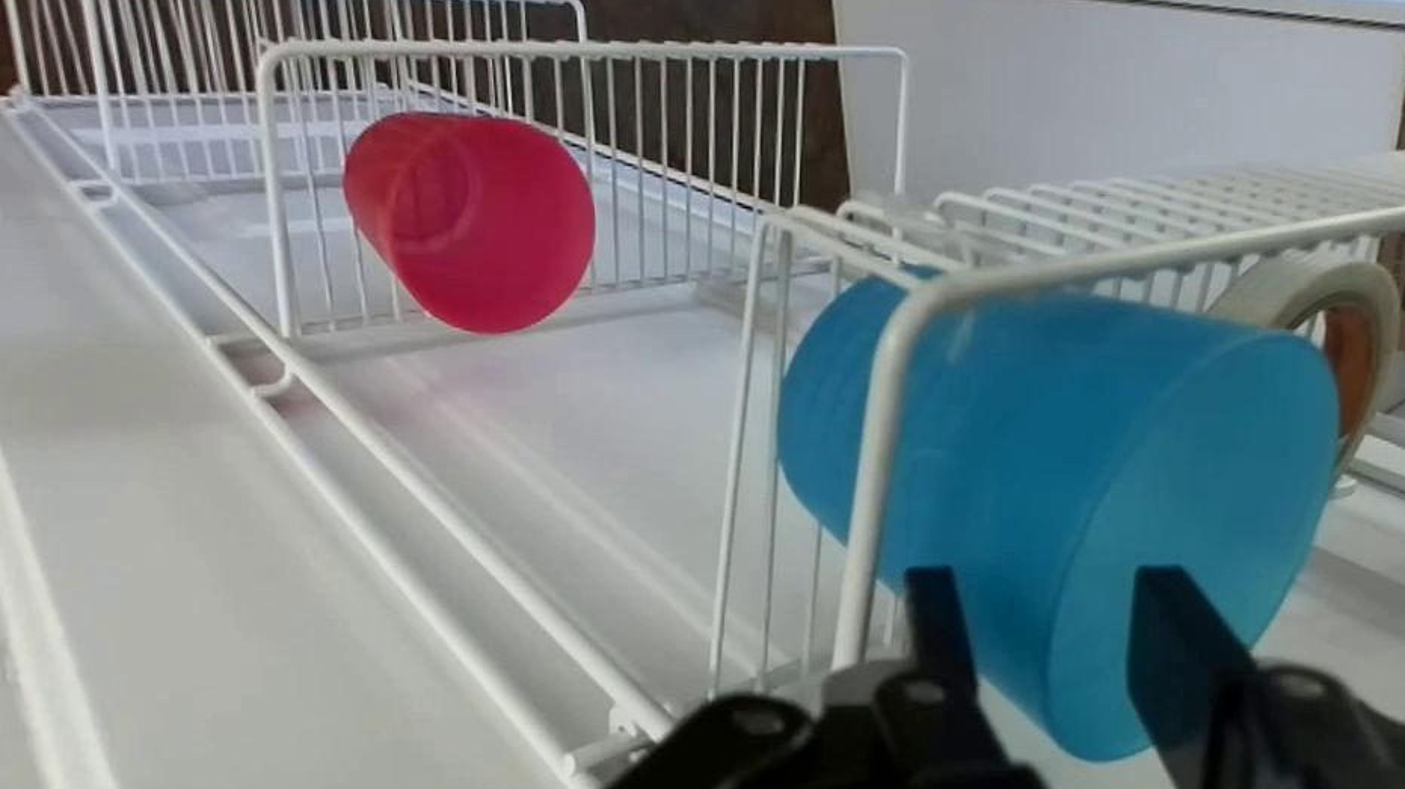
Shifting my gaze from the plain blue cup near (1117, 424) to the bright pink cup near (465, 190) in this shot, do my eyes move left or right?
left
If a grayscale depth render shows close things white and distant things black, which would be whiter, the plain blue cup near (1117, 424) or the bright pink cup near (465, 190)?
the plain blue cup
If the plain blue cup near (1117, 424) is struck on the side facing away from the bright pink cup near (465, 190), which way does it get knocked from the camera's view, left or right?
left
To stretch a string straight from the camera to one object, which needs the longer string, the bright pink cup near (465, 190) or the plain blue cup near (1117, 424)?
the bright pink cup
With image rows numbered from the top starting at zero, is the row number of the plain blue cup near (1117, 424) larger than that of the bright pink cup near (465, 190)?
yes
